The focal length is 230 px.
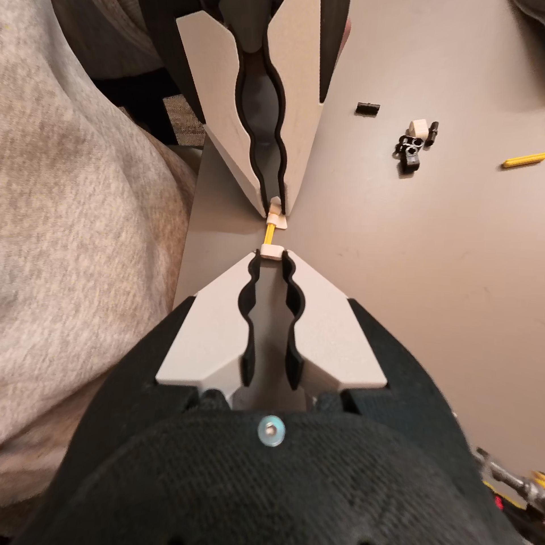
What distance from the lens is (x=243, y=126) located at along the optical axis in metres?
0.127

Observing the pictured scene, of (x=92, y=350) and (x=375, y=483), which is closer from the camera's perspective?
(x=375, y=483)

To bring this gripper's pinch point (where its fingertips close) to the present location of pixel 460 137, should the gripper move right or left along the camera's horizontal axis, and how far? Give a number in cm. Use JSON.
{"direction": "right", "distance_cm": 13.1}

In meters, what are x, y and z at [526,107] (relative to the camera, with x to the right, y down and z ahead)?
(0.173, -0.113, 0.156)

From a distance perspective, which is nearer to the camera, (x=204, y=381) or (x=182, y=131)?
(x=204, y=381)

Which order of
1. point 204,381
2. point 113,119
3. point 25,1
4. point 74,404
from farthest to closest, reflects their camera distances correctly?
point 113,119 > point 74,404 > point 25,1 > point 204,381

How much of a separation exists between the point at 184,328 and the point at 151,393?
0.023 metres

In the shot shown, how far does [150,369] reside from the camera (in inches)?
2.61

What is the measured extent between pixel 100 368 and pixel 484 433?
21.6 cm

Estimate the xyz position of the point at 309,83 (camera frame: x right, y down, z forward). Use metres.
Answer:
(0.019, -0.095, 0.115)

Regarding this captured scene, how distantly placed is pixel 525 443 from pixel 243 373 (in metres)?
0.159

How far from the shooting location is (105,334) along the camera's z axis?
0.437 ft

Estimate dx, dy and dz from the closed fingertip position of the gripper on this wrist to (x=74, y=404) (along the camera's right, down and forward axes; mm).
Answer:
(-135, 104, 3)

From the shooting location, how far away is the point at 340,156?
0.168 m

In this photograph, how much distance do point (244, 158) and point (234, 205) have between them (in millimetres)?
44

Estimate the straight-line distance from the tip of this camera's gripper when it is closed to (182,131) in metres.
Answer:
1.178

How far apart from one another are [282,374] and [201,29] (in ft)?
0.601

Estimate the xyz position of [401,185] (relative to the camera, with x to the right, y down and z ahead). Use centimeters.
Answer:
(8.9, -6.0, 15.7)

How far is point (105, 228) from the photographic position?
13.7cm

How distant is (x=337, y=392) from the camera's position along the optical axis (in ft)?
0.202

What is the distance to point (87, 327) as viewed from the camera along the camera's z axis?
13.0cm

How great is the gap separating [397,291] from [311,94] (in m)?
0.122

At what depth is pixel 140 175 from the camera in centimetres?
18.7

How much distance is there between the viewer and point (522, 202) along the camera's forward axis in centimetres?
14.4

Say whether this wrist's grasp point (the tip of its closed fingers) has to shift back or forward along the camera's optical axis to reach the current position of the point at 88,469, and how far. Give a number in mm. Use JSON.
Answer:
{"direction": "back", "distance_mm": 105}

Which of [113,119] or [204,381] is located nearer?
[204,381]

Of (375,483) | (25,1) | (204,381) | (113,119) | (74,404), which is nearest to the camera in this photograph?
(375,483)
